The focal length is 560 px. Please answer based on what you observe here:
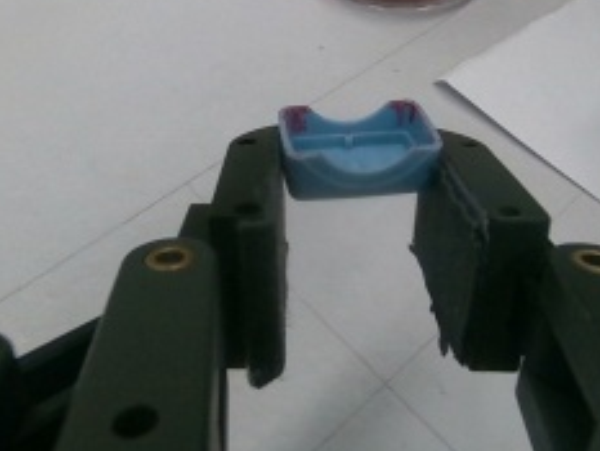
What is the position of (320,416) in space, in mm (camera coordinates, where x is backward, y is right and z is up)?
(-140, 5, -48)

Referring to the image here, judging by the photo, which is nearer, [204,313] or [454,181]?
[204,313]

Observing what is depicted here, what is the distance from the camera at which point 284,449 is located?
0.443ft

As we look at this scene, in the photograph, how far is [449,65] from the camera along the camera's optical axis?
21.8 cm

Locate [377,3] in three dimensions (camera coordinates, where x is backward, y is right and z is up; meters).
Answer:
(-0.239, 0.033, 0.095)

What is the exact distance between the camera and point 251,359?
0.290 feet

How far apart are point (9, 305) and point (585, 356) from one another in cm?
14.9

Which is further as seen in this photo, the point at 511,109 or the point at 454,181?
the point at 511,109

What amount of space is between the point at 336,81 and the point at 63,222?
4.32 inches

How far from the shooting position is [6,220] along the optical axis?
0.175m

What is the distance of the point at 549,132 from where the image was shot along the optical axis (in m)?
0.195

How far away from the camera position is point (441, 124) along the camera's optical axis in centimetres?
19.9

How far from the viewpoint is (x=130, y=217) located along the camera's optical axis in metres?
0.176

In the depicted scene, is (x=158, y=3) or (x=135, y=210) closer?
(x=135, y=210)

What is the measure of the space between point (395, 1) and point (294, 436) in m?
0.184

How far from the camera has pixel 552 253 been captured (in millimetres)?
79

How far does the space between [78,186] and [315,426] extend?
10.8 cm

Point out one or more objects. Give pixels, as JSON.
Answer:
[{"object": "blue cap", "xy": [359, 148]}]
